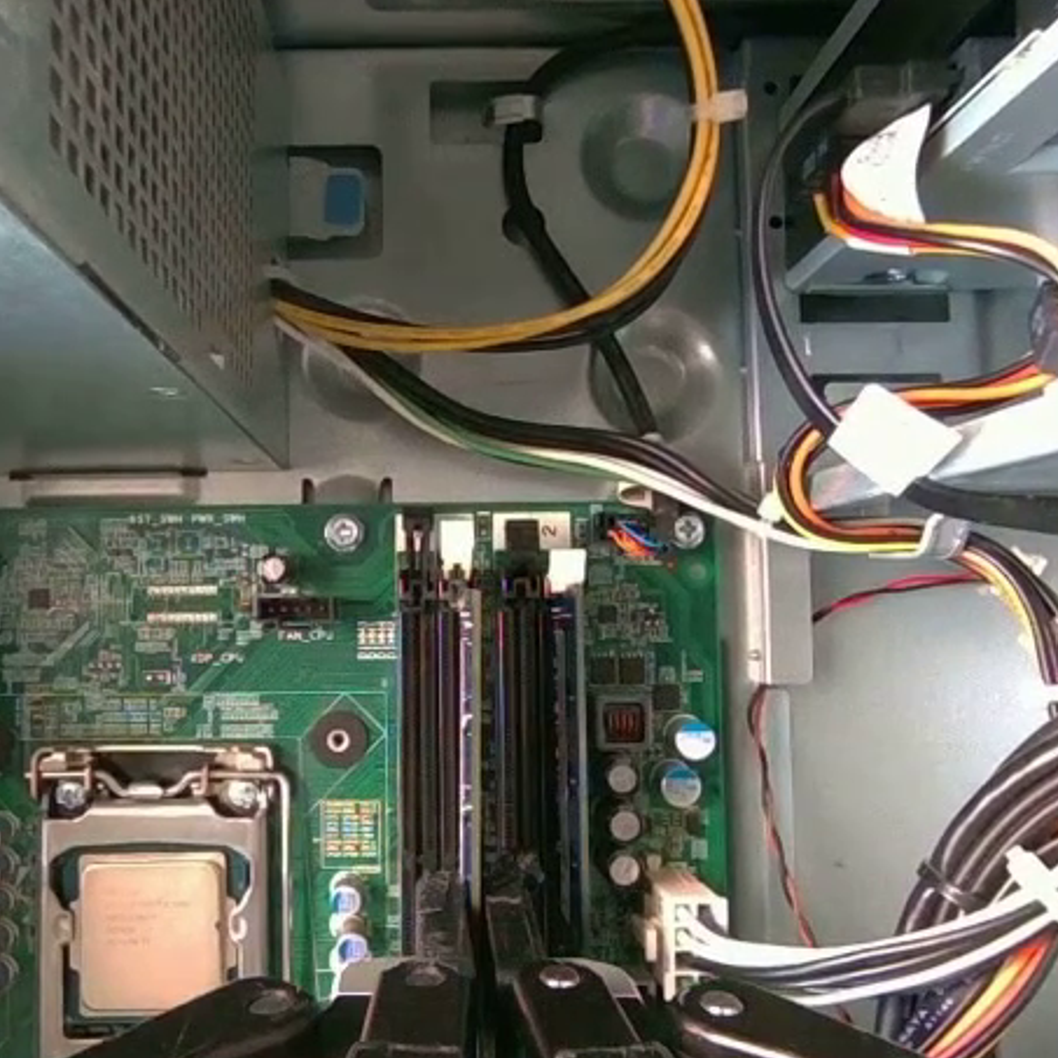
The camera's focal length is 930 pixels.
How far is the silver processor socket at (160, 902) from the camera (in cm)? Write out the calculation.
Physical span ≈ 5.0 cm
Edges: (41, 907), (291, 897)
Apparent span = √((291 - 41)² + (907 - 897)²) = 250 px
Depth = focal length × physical span / apparent span = 930 × 5.0 / 250 = 18.6 cm
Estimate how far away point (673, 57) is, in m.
0.211
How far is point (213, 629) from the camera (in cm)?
19.5
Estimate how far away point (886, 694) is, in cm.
20.7
